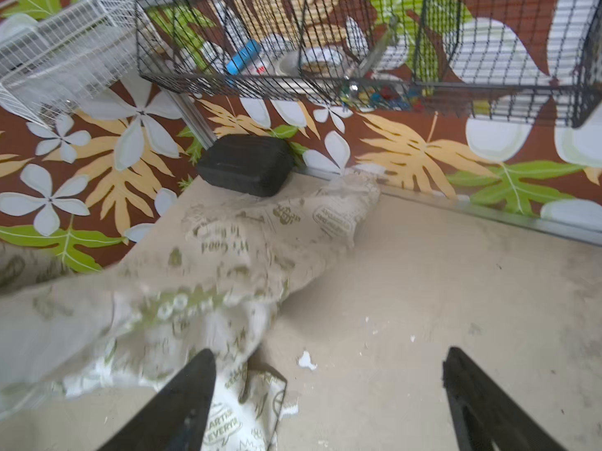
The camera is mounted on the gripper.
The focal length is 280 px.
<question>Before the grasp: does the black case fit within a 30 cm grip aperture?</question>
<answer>yes</answer>
